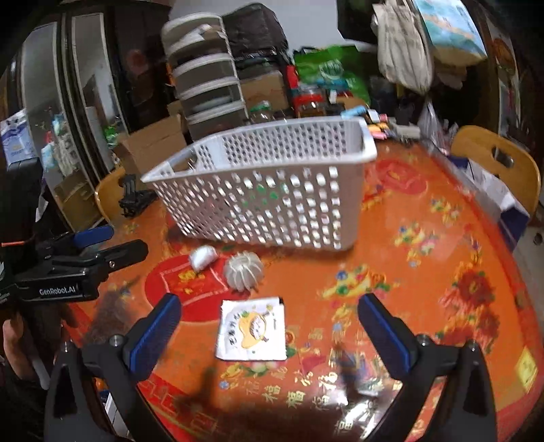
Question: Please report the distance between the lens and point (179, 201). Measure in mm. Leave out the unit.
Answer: 252

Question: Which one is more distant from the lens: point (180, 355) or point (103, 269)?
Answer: point (180, 355)

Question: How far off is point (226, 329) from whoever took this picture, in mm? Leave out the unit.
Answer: 185

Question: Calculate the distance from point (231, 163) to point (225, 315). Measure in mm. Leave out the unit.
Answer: 319

